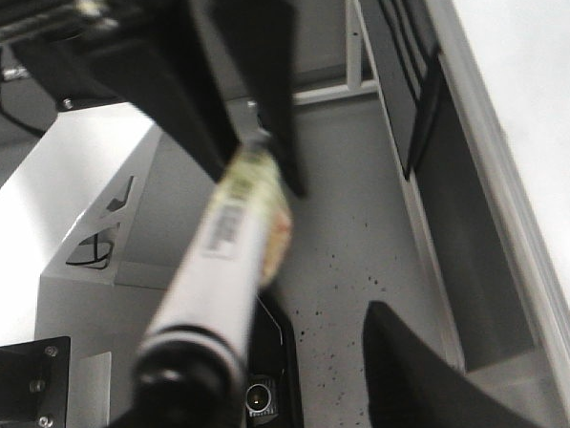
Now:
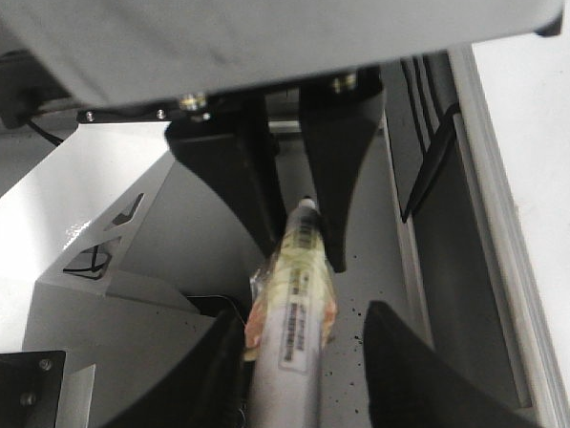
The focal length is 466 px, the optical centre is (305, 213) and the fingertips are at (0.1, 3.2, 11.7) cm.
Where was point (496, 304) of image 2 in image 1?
[503, 250]
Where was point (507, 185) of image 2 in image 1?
[492, 110]
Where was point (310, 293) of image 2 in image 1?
[251, 199]
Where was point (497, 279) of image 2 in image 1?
[498, 218]
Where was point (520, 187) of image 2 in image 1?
[506, 111]
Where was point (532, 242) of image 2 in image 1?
[524, 167]
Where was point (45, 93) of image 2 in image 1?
out of view
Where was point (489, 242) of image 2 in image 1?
[484, 178]
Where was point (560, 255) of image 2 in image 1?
[555, 177]
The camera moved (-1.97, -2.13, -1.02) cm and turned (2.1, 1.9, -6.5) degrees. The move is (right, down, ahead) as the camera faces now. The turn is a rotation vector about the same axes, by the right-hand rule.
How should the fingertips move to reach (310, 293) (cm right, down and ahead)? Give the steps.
Same point in image 1: (251, 199)
Lens distortion: small
With the camera's turn undone = (251, 199) rotated by (-2.1, -1.9, 6.5) degrees = (236, 209)
Disparity in y = 209 − 293 = -84 px
Pixels from centre = 209 − 213 = -4 px
Depth = (focal length × move down − pixels from centre × move ahead) / disparity = (466 × (-2.13) − (-4) × (-1.02)) / (-84) = (-992.58 − 4.08) / (-84) = -996.66 / (-84) = 11.9 cm
Right of the camera = (x − centre x) × depth / focal length = (310 − 305) × 11.9 / 466 = 0.1 cm
Down from the camera = (y − centre y) × depth / focal length = (293 − 213) × 11.9 / 466 = 2.0 cm
From the fingertips = (right, down, depth) − fingertips = (0.1, 2.0, 11.9) − (0.1, 3.2, 11.7) = (0.0, -1.2, 0.2) cm
Is that point where the fingertips would close? maybe
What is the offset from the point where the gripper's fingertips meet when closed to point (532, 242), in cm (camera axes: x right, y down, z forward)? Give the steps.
Same point in image 1: (524, 167)
Lens distortion: small
With the camera's turn undone = (524, 167) rotated by (-2.1, -1.9, 6.5) degrees = (508, 208)
Disparity in y = 208 − 242 = -34 px
Pixels from centre = 208 − 213 = -5 px
Depth = (focal length × move down − pixels from centre × move ahead) / disparity = (466 × (-2.13) − (-5) × (-1.02)) / (-34) = (-992.58 − 5.1) / (-34) = -997.68 / (-34) = 29.3 cm
Right of the camera = (x − centre x) × depth / focal length = (532 − 305) × 29.3 / 466 = 14.3 cm
Down from the camera = (y − centre y) × depth / focal length = (242 − 213) × 29.3 / 466 = 1.8 cm
From the fingertips = (right, down, depth) − fingertips = (14.3, 1.8, 29.3) − (0.1, 3.2, 11.7) = (14.2, -1.4, 17.6) cm
Is that point where the fingertips would close? no
